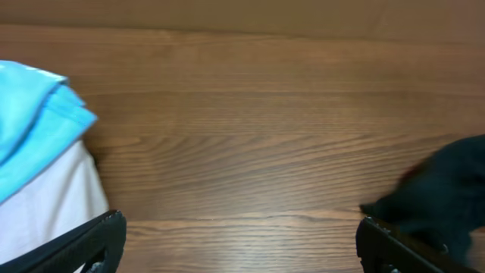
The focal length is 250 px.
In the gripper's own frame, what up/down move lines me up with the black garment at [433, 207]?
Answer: 0.163 m down
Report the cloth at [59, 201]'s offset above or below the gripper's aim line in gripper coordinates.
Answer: 0.083 m down
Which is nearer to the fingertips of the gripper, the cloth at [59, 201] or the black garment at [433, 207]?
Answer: the cloth
